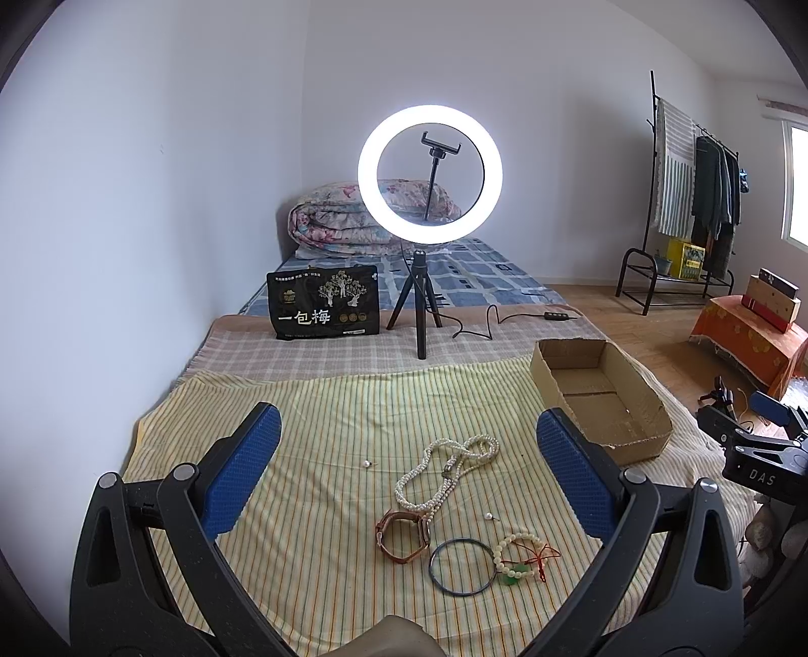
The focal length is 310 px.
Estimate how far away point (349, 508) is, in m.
0.296
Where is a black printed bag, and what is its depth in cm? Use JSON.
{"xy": [323, 301], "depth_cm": 62.3}
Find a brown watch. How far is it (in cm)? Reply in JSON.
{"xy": [403, 536], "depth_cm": 26.9}
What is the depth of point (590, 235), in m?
1.846
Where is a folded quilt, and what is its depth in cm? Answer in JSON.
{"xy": [349, 218], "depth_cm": 122.3}
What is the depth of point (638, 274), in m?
1.907
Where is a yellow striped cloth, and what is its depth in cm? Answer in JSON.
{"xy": [323, 425], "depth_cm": 41.4}
